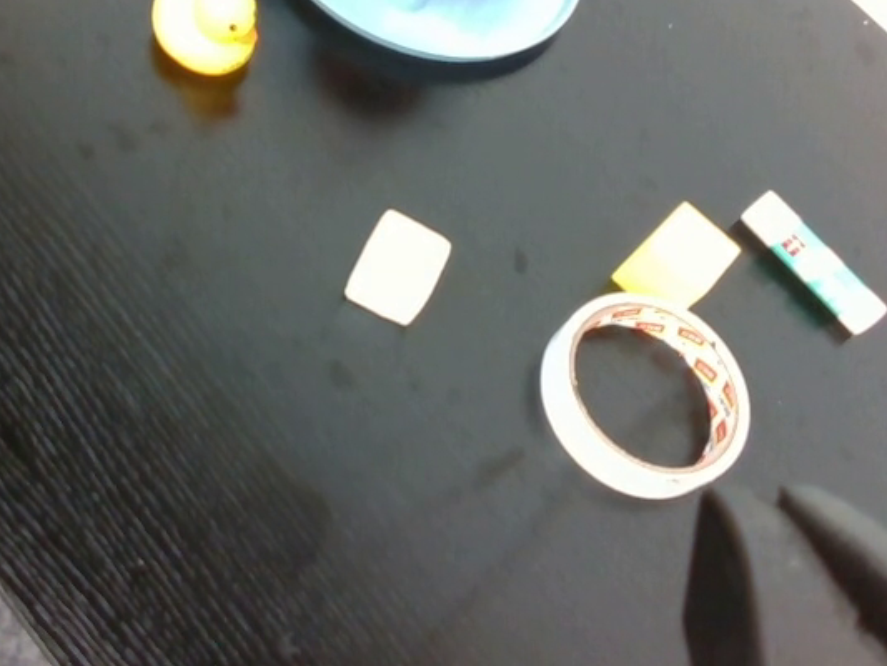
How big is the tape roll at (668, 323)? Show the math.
Actual size ≈ 9.6 cm
Edge pixels: (568, 320), (721, 473)
Size in the image = √((721 − 568)² + (473 − 320)²) = 216 px
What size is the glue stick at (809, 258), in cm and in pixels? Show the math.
Actual size ≈ 8.8 cm
Edge pixels: (756, 203), (872, 324)
Size in the image = √((872 − 756)² + (324 − 203)²) = 168 px
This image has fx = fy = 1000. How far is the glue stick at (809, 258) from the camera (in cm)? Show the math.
Depth = focal length × actual size ÷ size in the image = 1000 × 8.8 ÷ 168 = 52.4 cm
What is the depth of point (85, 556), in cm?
38.5
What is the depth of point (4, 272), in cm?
43.0
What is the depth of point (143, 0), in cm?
52.0
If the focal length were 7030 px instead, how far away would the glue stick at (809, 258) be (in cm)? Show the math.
Depth = focal length × actual size ÷ size in the image = 7030 × 8.8 ÷ 168 = 368.2 cm
